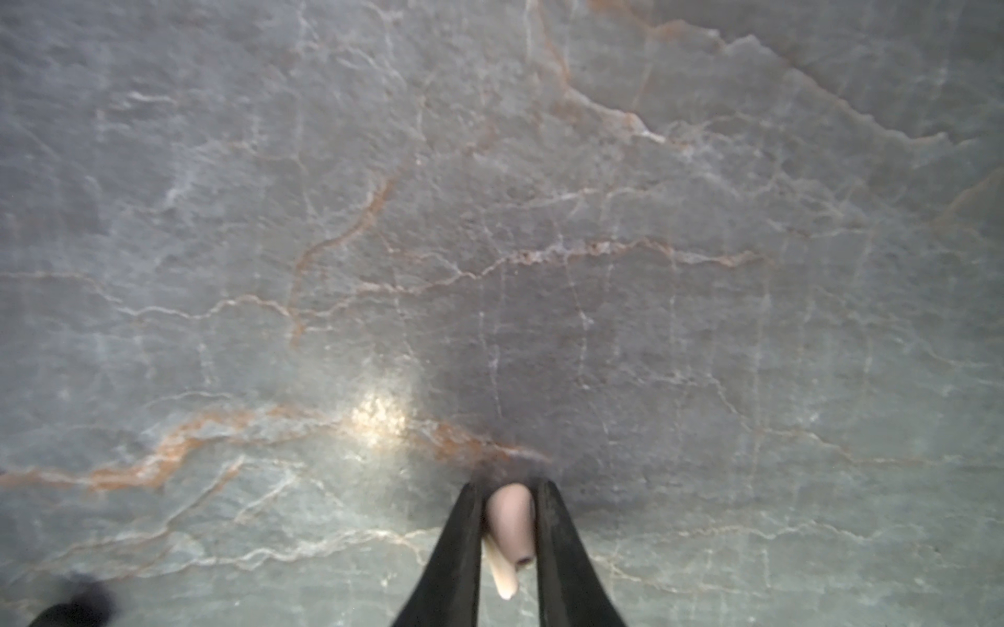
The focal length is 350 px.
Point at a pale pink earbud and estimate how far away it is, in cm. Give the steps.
Pixel: (510, 547)
Endpoints: (508, 484), (509, 598)
Size in pixels = √((509 - 508)² + (598 - 484)²) = 114 px
Actual size ≈ 3.2 cm
Depth = focal length × actual size / size in pixels = 350 × 3.2 / 114 = 9.8 cm
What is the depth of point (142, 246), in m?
0.082
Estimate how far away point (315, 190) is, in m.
0.080
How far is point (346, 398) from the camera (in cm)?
9.0
